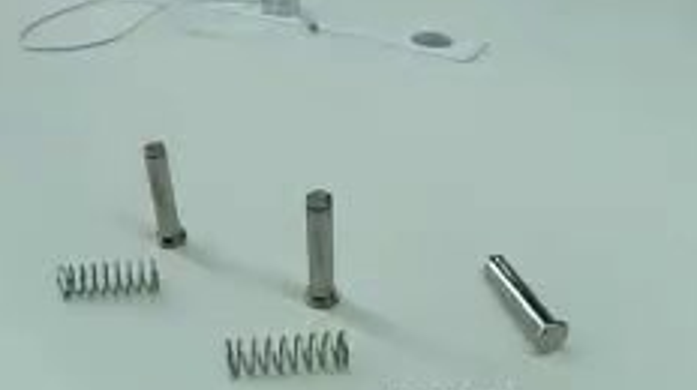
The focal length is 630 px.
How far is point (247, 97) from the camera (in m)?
0.483
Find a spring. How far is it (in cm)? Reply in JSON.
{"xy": [325, 346], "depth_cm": 26.0}
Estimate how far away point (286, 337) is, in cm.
26.0
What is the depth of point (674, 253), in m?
0.317
